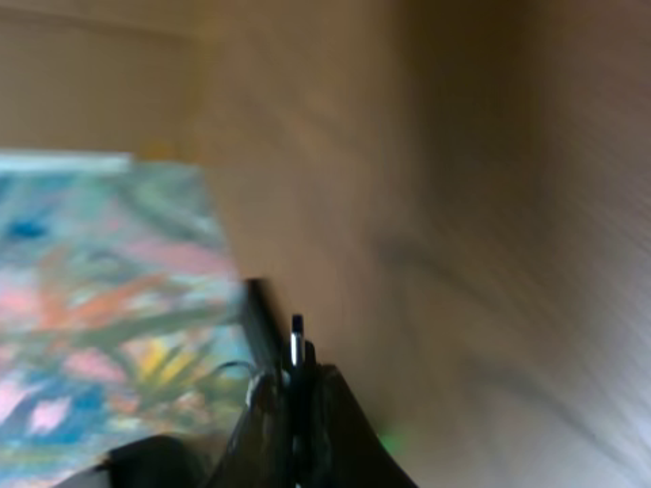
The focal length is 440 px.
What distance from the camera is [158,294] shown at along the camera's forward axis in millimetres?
938

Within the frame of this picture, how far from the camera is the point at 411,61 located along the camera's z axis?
10.15 inches

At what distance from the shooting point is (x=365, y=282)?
31.1 cm

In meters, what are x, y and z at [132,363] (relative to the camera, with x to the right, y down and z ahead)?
(-0.483, 0.300, 1.061)

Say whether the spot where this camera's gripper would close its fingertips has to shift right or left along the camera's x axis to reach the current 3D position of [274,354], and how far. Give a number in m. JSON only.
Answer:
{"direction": "left", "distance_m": 0.040}

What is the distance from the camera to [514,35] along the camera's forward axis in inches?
7.91

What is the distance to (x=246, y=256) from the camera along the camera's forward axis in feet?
1.716

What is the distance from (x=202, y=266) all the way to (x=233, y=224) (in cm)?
41.6

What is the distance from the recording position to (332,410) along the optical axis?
0.251 feet

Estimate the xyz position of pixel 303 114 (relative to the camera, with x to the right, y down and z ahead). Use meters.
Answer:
(-0.020, -0.111, 0.378)

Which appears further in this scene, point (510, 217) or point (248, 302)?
point (248, 302)

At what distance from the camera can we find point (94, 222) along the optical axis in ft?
2.505

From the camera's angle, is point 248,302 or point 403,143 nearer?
point 403,143

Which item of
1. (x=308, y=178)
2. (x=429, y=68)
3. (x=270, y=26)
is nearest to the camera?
(x=429, y=68)

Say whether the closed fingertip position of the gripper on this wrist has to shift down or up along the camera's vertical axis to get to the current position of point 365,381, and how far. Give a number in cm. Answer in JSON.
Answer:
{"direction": "down", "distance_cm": 6.4}

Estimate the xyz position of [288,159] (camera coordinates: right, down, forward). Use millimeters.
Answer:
(-35, -79, 407)

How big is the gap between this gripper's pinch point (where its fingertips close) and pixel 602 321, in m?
0.140

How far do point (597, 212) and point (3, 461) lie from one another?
1474 mm

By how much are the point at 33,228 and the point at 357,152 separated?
0.675 m

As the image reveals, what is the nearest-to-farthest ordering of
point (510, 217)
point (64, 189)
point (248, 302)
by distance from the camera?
1. point (510, 217)
2. point (248, 302)
3. point (64, 189)

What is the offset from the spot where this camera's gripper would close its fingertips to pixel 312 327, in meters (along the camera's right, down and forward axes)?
(-0.003, 0.038, 0.290)

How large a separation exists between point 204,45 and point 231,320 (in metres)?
0.674

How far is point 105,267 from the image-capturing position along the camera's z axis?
83.6cm

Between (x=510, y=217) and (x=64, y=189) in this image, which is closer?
(x=510, y=217)

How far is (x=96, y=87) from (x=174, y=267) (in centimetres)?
40.7

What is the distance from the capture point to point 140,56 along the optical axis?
60.5cm

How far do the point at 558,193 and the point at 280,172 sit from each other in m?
0.278
